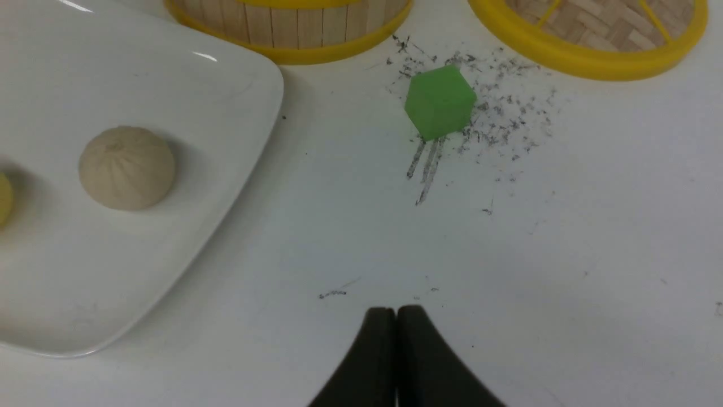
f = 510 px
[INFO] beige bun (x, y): column 126, row 168
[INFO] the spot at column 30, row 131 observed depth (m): 0.33
